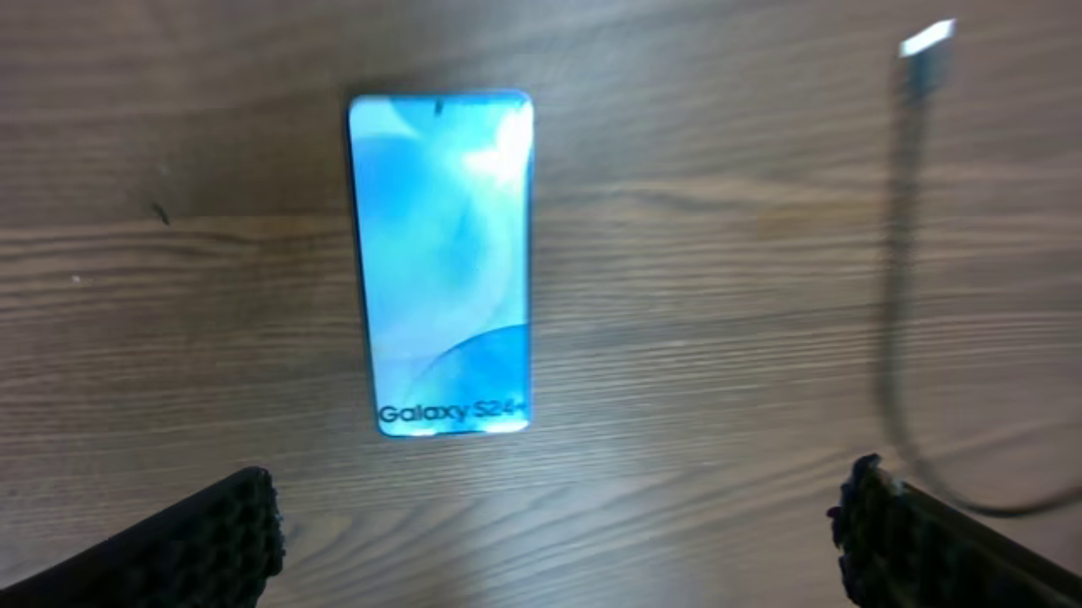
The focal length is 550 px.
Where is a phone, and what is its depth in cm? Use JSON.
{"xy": [442, 146], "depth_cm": 22.5}
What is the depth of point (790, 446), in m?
0.317
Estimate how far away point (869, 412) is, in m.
0.318
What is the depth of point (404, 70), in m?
0.222
